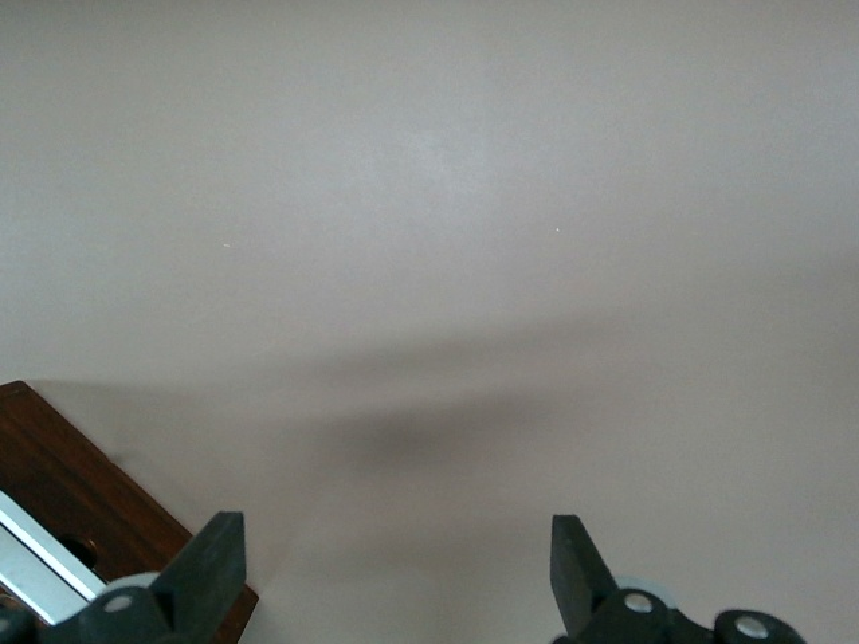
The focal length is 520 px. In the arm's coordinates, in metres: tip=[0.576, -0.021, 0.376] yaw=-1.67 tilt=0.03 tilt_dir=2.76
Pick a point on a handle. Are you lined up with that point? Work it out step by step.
Handle: pixel (40, 557)
Where the gripper would land: (422, 308)
Gap right in the image ≈ -0.309 m
Gap up in the image ≈ -0.178 m
Image right, in the arm's axes = (cos(yaw), sin(yaw)) = (cos(-1.67), sin(-1.67)) = (-0.099, -0.995)
Image up, in the arm's axes = (-sin(yaw), cos(yaw)) = (0.995, -0.099)
Move = gap right · image right + gap up · image up = -0.309 · (-0.099, -0.995) + (-0.178) · (0.995, -0.099) = (-0.147, 0.325) m
Target = tip + move = (0.576, -0.021) + (-0.147, 0.325) = (0.429, 0.304) m
Distance to move = √((-0.147)² + 0.325²) = 0.357 m
Lined up (within 0.02 m)? 0.357 ≥ 0.02, so no
